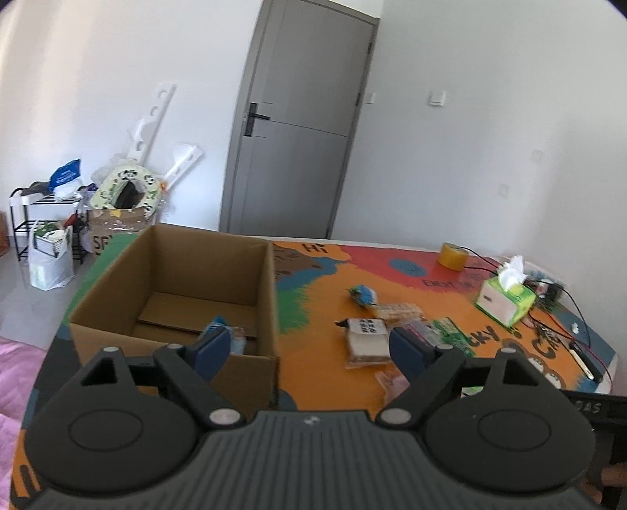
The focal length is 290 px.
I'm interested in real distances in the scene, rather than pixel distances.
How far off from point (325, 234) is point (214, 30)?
5.800 feet

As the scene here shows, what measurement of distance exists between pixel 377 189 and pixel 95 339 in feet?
5.784

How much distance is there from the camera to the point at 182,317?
0.328m

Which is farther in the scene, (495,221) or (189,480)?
(495,221)

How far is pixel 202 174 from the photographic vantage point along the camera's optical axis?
179.3 centimetres

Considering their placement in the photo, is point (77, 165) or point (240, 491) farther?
point (77, 165)

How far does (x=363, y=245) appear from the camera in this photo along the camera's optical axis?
73.3 cm

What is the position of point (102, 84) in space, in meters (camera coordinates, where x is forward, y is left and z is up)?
(1.244, 1.345, 1.140)

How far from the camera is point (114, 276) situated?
0.227m

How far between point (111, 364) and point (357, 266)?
0.552 meters

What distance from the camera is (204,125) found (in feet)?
5.420

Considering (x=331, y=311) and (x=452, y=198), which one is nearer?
(x=331, y=311)

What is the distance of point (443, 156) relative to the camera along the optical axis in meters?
1.234

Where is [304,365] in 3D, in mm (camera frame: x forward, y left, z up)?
(319, 8, -117)

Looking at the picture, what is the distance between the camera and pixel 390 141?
1.619 m

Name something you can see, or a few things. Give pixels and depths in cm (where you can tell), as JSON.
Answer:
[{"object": "open cardboard box", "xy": [250, 372], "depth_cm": 17.8}, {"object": "blue snack packet", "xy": [236, 337]}]

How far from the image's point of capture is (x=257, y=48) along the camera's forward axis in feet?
4.980

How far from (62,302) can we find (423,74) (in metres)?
2.395
